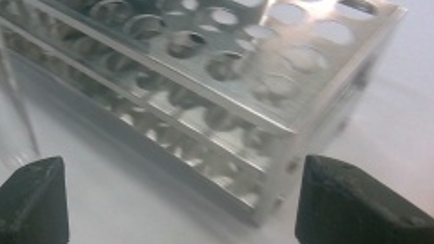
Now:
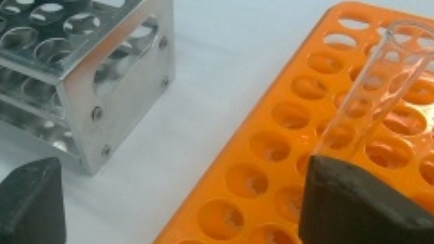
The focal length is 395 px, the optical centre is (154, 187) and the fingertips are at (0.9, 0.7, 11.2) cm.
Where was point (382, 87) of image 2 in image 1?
out of view
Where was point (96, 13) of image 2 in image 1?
[318, 47]
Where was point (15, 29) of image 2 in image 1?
[220, 53]
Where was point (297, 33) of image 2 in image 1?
out of view
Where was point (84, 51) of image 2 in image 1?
[316, 98]
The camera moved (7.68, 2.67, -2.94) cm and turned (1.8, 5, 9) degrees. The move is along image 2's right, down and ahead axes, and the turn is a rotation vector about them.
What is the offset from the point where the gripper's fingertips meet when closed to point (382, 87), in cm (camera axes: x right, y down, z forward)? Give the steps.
Match in image 1: out of view, so can't triangulate
Depth ≈ 12.5 cm
Right of the camera = (x - centre x) * depth / focal length = (382 - 154) * 12.5 / 395 = 7.2 cm
Down from the camera = (y - centre y) * depth / focal length = (87 - 187) * 12.5 / 395 = -3.2 cm
Offset = (right, down, depth) - fingertips = (7.2, -3.2, 12.5) - (0.9, 0.7, 11.2) = (6.3, -3.9, 1.3) cm
If I closed now, would that point be between the fingertips? no
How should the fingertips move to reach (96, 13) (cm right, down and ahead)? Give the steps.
Match in image 1: (318, 47)
Lens distortion: small
With the camera's turn undone = (318, 47) rotated by (-1.8, -5, -9) degrees = (256, 44)
Parallax in x = 256 - 96 = 160 px
Pixels from centre = 256 - 154 = 102 px
Depth = (focal length * move right - pixels from centre * move ahead) / parallax = (395 * 7.68 - 102 * (-2.94)) / 160 = (3033.6 - (-299.88)) / 160 = 3333.48 / 160 = 20.8 cm
Right of the camera = (x - centre x) * depth / focal length = (96 - 154) * 20.8 / 395 = -3.1 cm
Down from the camera = (y - centre y) * depth / focal length = (13 - 187) * 20.8 / 395 = -9.2 cm
Offset = (right, down, depth) - fingertips = (-3.1, -9.2, 20.8) - (0.9, 0.7, 11.2) = (-4.0, -9.9, 9.6) cm
If I closed now, would that point be between the fingertips? no
